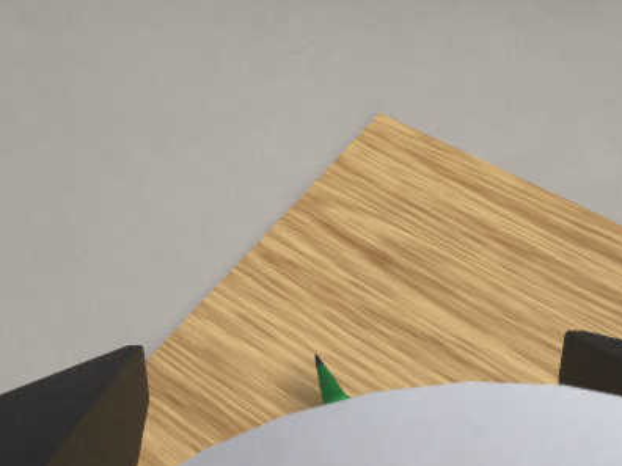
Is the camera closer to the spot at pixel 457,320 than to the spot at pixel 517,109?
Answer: yes
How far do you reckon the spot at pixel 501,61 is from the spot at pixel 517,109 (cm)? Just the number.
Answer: 4.4
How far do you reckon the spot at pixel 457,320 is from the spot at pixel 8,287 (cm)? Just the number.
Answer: 18.2
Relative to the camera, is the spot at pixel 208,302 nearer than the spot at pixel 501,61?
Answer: yes
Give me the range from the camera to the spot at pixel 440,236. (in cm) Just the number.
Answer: 28.3
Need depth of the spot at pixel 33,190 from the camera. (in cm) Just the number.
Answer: 28.2
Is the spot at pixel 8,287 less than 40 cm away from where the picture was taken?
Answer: yes
